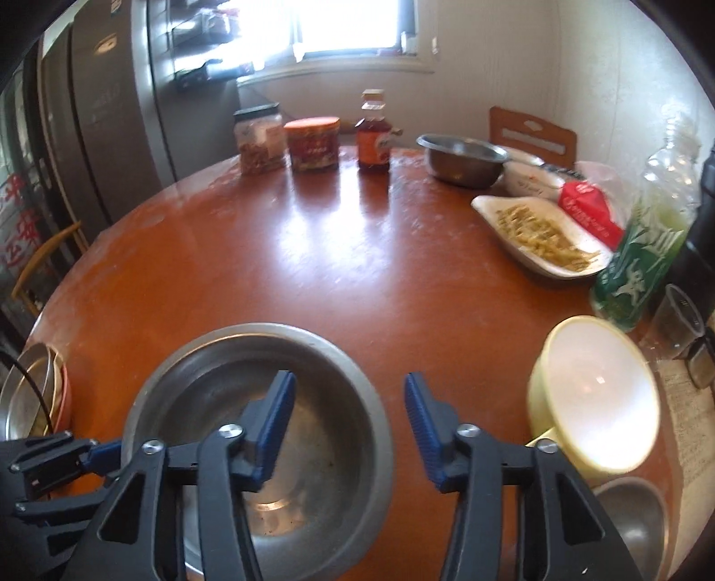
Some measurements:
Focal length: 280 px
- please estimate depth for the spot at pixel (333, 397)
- roughly 5.5 in
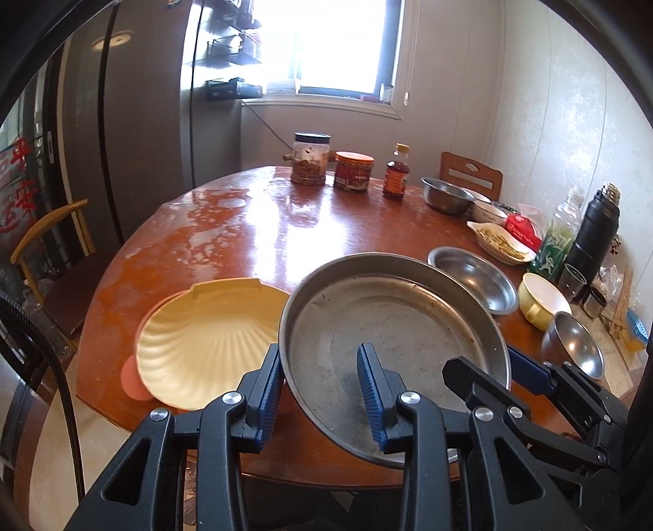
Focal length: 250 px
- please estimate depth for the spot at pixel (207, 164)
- roughly 37.4 in
